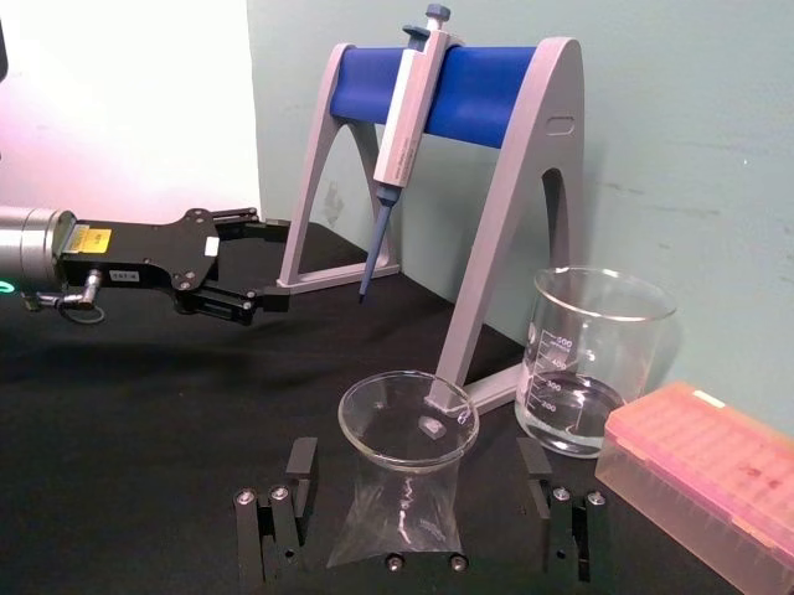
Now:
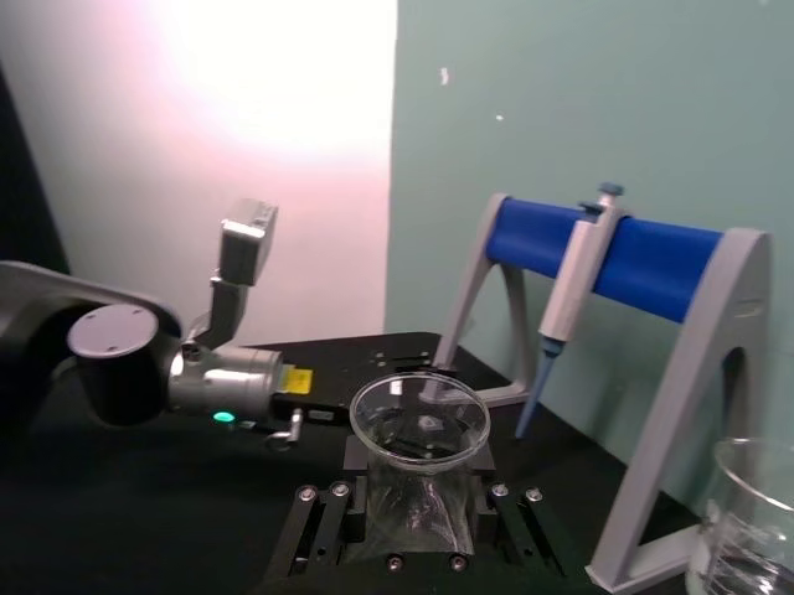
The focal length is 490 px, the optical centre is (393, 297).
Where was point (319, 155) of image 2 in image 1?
[160, 23]
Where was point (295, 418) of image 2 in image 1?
[91, 280]
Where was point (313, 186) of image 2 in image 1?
[158, 62]
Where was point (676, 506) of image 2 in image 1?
[519, 349]
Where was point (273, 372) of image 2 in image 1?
[54, 229]
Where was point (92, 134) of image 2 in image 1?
out of view
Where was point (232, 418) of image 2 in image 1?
[13, 288]
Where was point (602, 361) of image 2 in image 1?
[456, 222]
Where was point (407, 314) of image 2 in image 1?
[282, 205]
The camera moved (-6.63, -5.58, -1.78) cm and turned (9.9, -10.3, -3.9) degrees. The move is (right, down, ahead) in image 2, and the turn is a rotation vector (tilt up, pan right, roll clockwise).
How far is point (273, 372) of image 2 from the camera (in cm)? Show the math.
In image 1: (54, 229)
Lens distortion: small
Without the rotation = (54, 229) rotated by (-9.9, 10.3, 3.9) degrees = (176, 299)
Parallax in x = 176 - 273 = -97 px
Pixels from centre = 176 - 393 = -217 px
Depth = (focal length * move right - pixels from centre * move ahead) / parallax = (490 * (-6.63) - (-217) * (-1.78)) / (-97) = (-3248.7 - 386.26) / (-97) = -3634.96 / (-97) = 37.5 cm
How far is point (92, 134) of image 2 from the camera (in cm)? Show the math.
In image 1: out of view, so can't triangulate
Estimated depth ~ 89.0 cm
